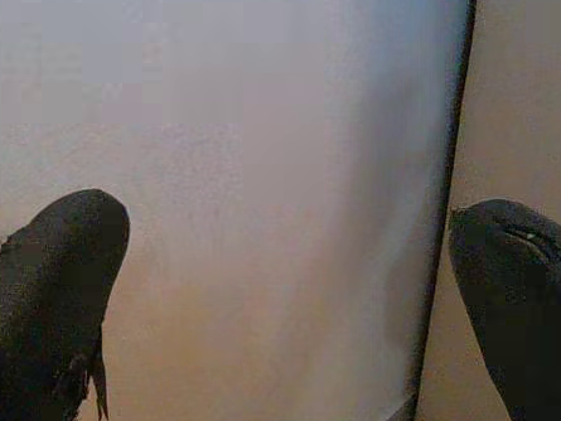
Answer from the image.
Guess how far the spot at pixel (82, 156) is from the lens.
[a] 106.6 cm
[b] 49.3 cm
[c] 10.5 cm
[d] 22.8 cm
d

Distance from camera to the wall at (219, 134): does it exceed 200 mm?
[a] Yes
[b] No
a

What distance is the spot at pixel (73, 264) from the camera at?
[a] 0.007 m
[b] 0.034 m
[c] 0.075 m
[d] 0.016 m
c

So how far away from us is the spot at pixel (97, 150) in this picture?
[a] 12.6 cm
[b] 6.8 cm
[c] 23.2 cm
c

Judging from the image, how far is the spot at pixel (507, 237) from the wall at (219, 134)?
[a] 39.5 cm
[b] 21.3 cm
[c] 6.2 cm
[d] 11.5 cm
b

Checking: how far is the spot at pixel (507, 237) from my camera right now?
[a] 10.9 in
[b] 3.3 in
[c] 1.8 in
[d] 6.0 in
b

